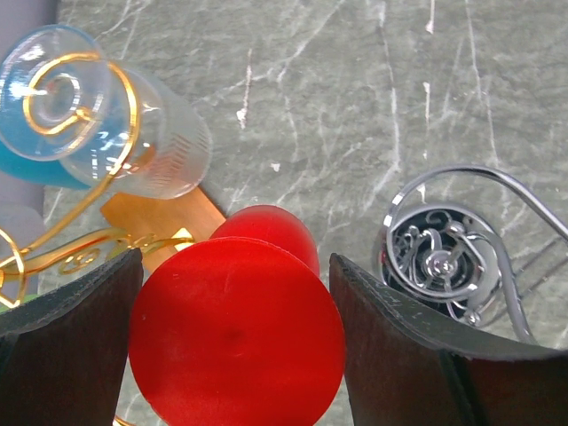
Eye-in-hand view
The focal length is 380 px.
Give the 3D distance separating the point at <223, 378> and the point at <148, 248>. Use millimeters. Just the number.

377

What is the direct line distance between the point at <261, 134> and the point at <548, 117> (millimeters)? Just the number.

337

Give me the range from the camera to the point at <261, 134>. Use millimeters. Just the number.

491

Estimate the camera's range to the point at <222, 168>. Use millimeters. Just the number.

493

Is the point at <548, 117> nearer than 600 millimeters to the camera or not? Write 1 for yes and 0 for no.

1

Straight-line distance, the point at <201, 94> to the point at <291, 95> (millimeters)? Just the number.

119

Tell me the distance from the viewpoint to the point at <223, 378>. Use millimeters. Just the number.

127

